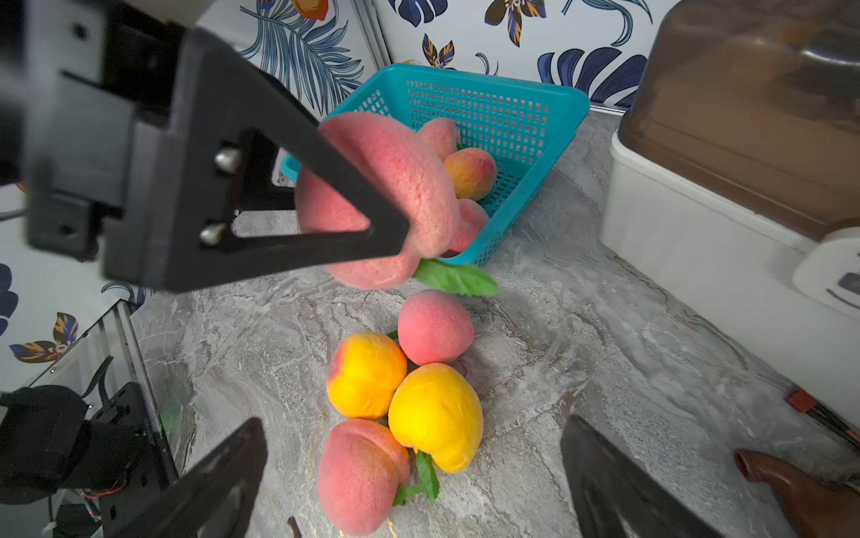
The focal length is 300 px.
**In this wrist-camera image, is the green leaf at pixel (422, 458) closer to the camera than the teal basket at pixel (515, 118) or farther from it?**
closer

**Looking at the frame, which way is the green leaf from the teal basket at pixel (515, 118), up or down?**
down

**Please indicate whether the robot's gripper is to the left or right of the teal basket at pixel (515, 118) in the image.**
left

